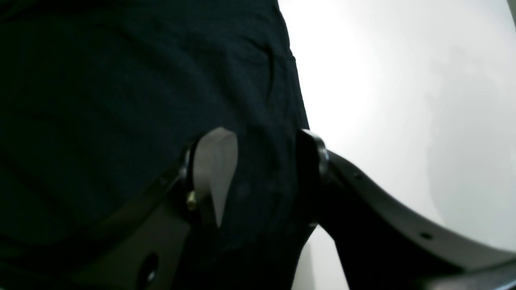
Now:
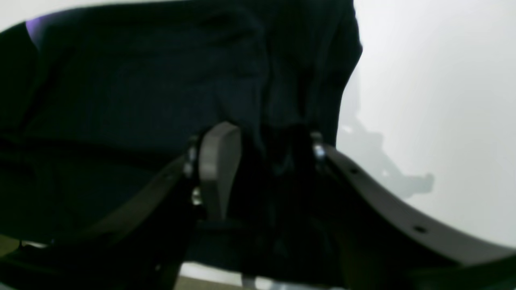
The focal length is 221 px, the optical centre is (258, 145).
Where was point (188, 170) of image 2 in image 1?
on the gripper
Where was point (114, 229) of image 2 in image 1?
on the gripper
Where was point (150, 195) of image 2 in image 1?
on the gripper
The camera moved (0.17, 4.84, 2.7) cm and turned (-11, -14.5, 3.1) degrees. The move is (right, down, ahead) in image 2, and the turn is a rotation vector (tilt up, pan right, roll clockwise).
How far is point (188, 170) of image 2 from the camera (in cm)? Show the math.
Match in image 1: it moves with the camera, so can't triangulate
Estimated depth ≈ 8.6 cm
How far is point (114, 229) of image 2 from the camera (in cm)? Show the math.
Match in image 1: it moves with the camera, so can't triangulate
Estimated depth ≈ 5.8 cm
